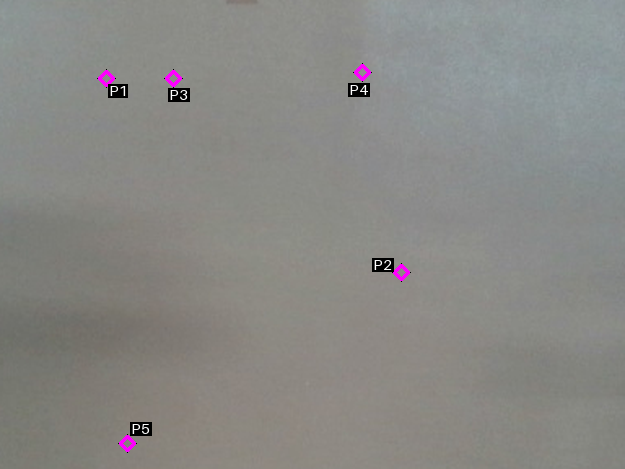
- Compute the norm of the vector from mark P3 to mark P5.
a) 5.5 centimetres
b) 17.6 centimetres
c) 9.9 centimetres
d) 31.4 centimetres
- d
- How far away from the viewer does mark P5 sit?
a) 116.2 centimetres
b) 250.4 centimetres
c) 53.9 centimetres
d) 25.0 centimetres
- c
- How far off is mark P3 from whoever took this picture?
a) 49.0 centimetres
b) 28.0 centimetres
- a
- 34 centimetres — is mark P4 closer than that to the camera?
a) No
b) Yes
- a
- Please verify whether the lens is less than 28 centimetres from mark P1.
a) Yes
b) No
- b
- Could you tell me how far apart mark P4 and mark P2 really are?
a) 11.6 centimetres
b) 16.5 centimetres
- b
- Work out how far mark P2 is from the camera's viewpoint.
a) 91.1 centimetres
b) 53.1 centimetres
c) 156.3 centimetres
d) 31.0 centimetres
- b
